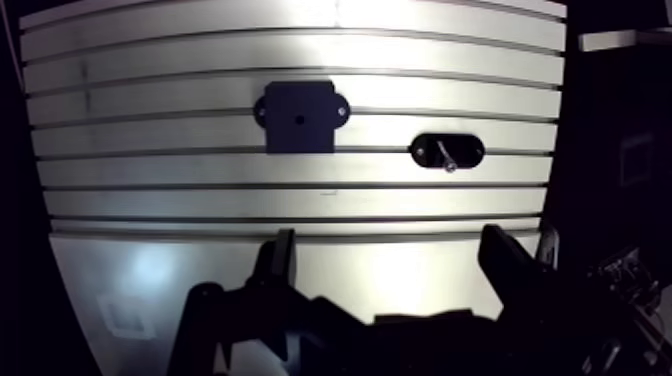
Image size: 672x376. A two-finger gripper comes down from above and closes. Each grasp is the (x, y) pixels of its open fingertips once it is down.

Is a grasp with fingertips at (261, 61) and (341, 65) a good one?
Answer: No

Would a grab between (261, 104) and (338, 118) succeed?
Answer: Yes

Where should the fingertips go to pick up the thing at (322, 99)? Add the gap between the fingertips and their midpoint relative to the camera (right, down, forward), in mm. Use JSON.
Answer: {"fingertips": [[262, 115], [340, 115]], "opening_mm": 90, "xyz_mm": [-23, -88, 433]}

